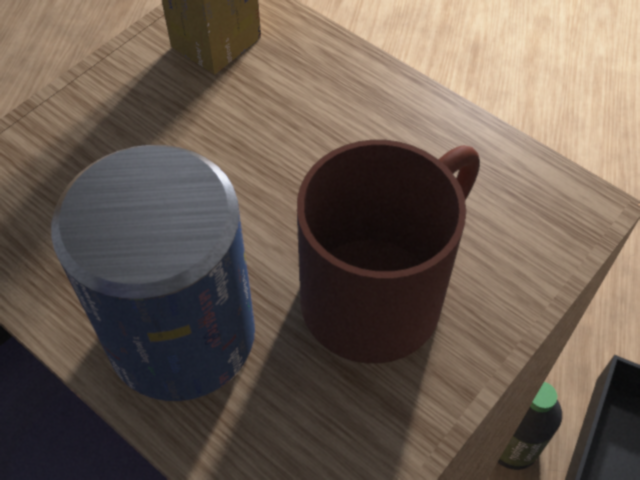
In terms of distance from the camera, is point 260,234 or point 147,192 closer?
point 147,192

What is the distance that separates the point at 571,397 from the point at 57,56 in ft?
3.186

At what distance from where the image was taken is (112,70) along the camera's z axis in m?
0.515

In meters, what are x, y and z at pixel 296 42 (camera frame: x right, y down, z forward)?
(-0.015, -0.127, 0.529)

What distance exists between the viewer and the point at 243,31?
511mm

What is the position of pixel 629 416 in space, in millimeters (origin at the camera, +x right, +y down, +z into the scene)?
(389, 222, 1031)

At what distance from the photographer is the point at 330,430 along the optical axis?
15.29 inches

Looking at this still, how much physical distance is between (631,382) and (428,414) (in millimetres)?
719

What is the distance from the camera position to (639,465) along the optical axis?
0.997m

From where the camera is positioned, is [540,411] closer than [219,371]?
No

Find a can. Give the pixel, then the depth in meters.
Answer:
[159,268], 0.308 meters

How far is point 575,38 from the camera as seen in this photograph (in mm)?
1401

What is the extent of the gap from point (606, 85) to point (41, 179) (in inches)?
43.20

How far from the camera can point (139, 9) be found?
1.436m

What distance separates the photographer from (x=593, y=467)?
3.266 feet

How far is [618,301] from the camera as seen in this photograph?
3.686 ft

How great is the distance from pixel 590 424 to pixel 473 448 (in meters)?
0.573
